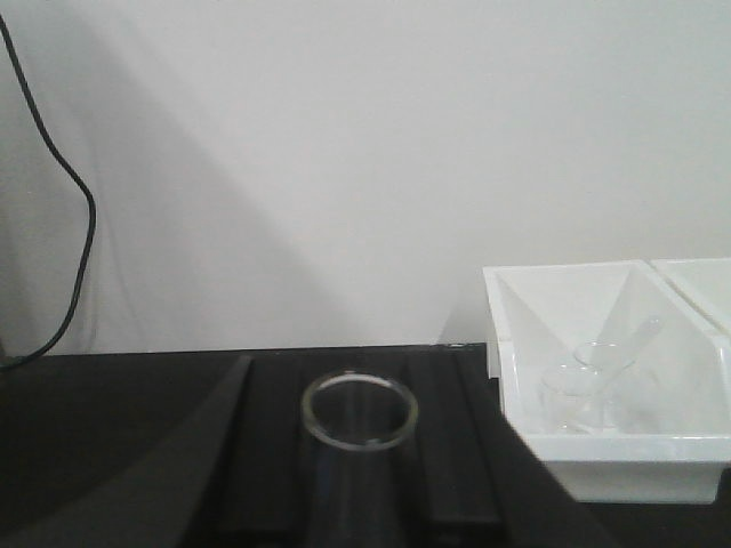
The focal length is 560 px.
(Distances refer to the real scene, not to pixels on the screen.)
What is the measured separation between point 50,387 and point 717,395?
0.680 metres

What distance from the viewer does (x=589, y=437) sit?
0.376 meters

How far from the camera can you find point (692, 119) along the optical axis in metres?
0.564

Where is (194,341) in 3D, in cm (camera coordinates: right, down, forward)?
(-19.6, 11.6, 73.5)

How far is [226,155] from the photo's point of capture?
0.657 metres

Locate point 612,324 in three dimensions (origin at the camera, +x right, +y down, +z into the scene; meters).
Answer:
(0.265, 0.071, 0.558)

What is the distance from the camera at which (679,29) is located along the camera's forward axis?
0.543 m

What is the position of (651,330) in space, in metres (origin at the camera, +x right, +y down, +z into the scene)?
(0.264, 0.067, 0.485)

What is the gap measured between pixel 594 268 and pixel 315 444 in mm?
540

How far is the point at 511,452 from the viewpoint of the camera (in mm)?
85

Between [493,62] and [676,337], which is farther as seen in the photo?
[493,62]

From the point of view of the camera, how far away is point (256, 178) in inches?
25.96

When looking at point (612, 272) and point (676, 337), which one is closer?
point (676, 337)

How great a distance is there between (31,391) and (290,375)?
2.266 ft

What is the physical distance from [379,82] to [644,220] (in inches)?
12.58

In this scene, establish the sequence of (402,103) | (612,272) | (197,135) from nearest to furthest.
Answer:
(612,272) → (402,103) → (197,135)

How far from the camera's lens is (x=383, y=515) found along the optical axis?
0.079 metres

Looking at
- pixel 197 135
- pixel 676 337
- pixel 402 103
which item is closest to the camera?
pixel 676 337

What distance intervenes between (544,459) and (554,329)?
225 millimetres

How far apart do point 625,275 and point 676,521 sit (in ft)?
0.794

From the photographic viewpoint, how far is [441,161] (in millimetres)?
618

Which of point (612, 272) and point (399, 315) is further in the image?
point (399, 315)

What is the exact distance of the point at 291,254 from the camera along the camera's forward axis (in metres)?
0.679
